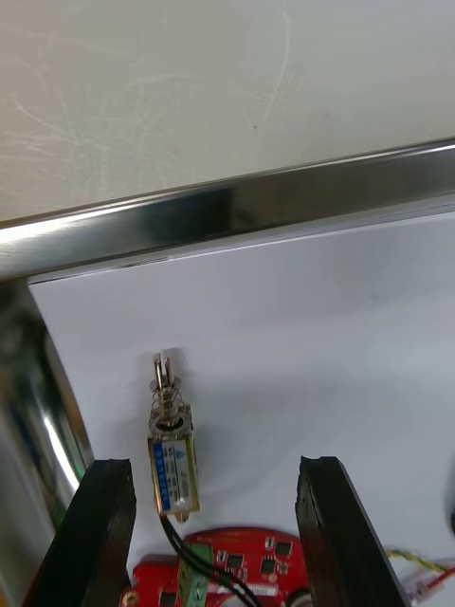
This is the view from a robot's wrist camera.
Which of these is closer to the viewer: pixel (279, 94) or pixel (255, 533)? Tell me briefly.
It's pixel (279, 94).
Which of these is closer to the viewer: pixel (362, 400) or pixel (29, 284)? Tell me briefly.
It's pixel (29, 284).
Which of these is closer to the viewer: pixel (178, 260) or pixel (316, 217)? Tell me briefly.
It's pixel (316, 217).
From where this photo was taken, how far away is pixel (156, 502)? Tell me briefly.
I'd say 12 cm.
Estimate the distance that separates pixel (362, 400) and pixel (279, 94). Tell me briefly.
Roughly 10 cm.
